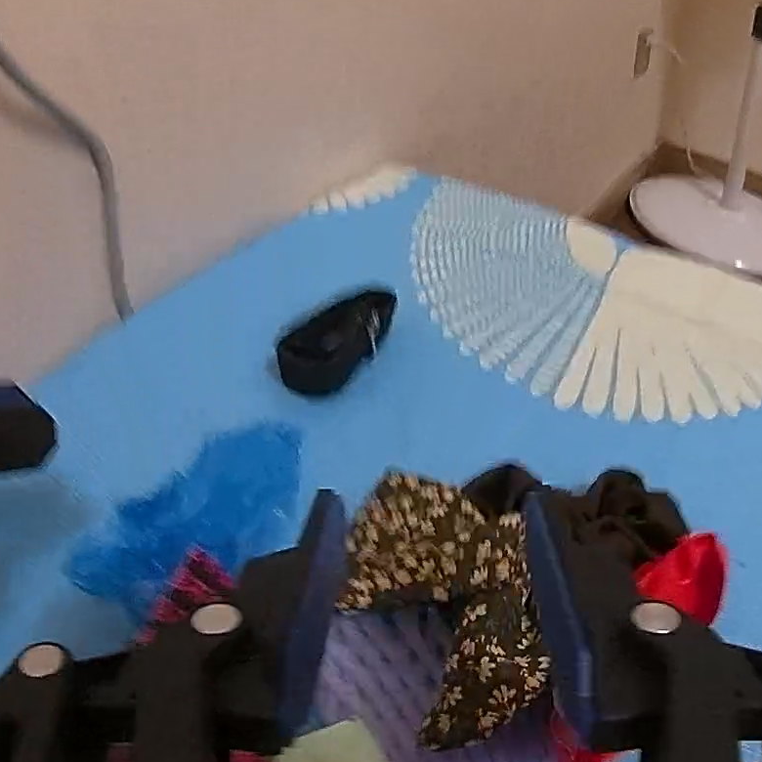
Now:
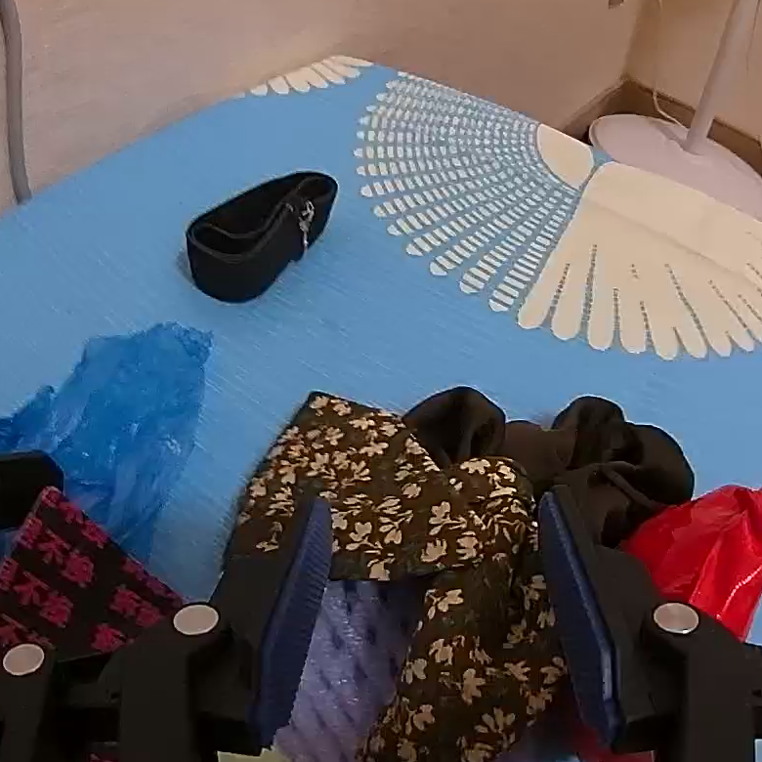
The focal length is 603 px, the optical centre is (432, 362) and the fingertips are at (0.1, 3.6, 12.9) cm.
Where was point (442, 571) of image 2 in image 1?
[481, 591]
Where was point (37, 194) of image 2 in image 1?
[139, 311]
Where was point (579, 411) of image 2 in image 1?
[605, 481]
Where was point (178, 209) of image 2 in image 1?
[261, 321]
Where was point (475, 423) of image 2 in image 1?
[516, 490]
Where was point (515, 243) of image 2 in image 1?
[549, 335]
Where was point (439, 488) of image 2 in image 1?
[483, 533]
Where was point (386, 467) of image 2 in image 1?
[446, 523]
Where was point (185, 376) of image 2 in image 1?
[284, 461]
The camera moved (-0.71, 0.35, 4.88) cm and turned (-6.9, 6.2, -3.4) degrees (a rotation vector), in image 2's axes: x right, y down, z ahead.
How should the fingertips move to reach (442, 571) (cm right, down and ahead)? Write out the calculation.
Match in image 1: (481, 591)
Lens distortion: too large to triangulate
Depth ≈ 11.9 cm
Right of the camera ≈ 0.2 cm
Down from the camera ≈ 4.3 cm
Offset = (right, down, depth) - fingertips = (0.2, 4.3, 11.9) - (0.1, 3.6, 12.9) = (0.1, 0.7, -1.0) cm
Would closing now pinch that exact spot? yes
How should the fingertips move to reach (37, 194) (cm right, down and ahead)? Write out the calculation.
Match in image 1: (139, 311)
Lens distortion: too large to triangulate
Depth ≈ 22.8 cm
Right of the camera ≈ -18.4 cm
Down from the camera ≈ -7.8 cm
Offset = (right, down, depth) - fingertips = (-18.4, -7.8, 22.8) - (0.1, 3.6, 12.9) = (-18.5, -11.4, 9.9) cm
Would closing now pinch that exact spot? no
